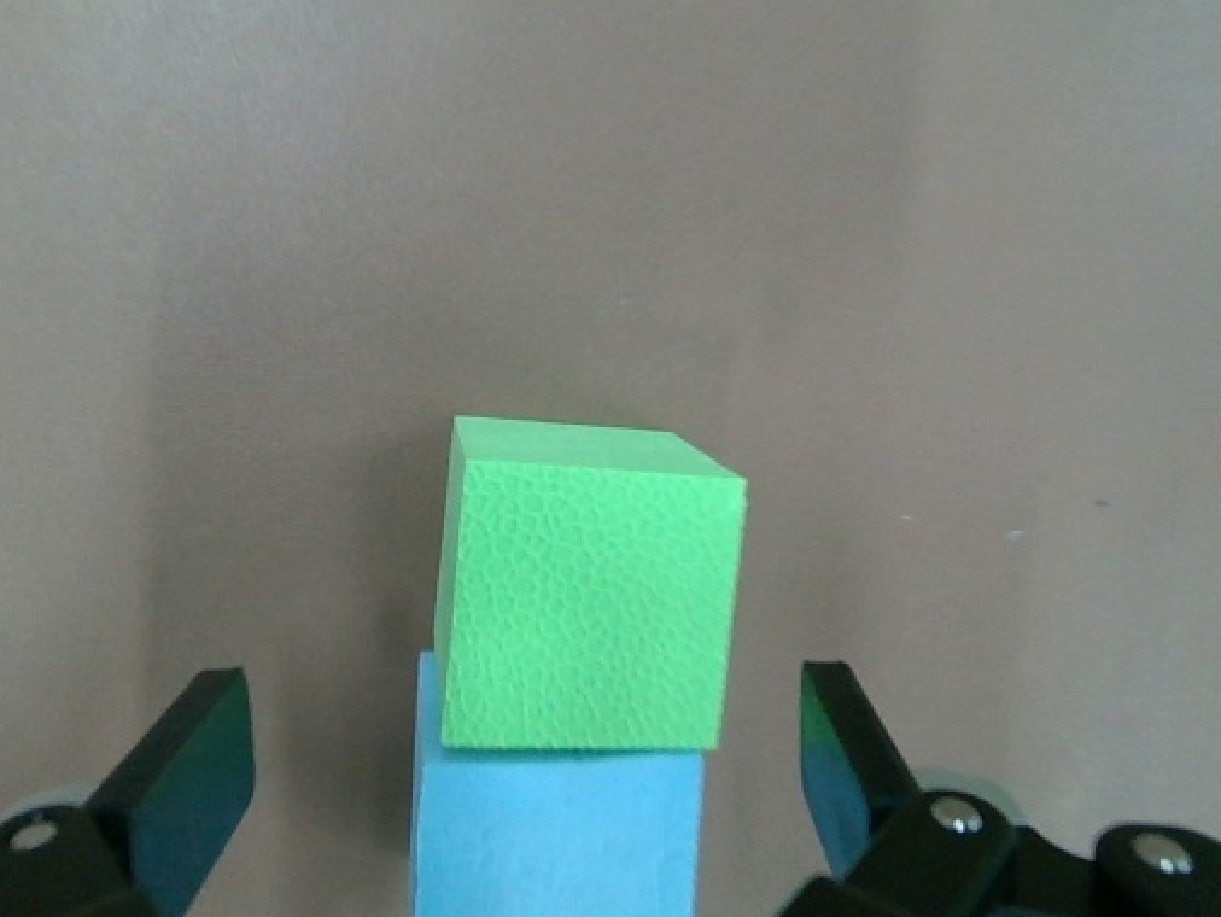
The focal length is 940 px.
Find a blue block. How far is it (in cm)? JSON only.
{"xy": [524, 833], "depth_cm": 18.1}
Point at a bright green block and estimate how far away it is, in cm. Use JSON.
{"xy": [589, 536], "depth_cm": 17.8}
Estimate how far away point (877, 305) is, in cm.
26.5
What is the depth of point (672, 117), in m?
0.250
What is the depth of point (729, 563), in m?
0.182
